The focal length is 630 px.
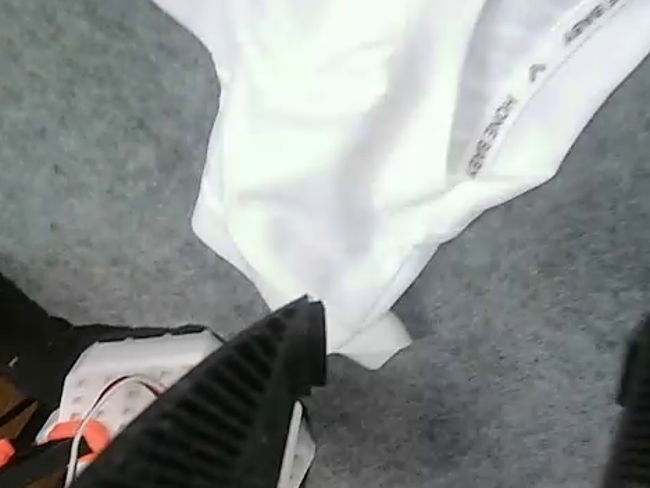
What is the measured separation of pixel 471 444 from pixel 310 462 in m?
0.07

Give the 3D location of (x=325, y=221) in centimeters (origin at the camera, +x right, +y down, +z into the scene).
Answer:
(0.0, -0.7, 20.5)

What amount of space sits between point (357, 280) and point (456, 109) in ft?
0.22

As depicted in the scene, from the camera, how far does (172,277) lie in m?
0.23

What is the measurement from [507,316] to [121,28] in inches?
6.28

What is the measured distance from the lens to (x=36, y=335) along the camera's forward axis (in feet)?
0.77

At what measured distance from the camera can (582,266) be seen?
214 millimetres

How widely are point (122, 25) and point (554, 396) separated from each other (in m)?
0.20

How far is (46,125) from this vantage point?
207 mm

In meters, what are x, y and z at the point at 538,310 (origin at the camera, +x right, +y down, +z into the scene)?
(0.077, 0.024, 0.225)

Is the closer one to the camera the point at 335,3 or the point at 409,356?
the point at 335,3

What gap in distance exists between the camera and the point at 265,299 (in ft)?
0.74

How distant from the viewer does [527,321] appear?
228 millimetres

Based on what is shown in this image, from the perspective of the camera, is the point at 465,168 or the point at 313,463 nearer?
the point at 465,168

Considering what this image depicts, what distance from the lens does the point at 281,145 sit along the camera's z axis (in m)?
0.20

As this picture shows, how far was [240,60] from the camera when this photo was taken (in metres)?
0.19

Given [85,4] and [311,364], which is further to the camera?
[85,4]

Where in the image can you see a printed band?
[578,20]
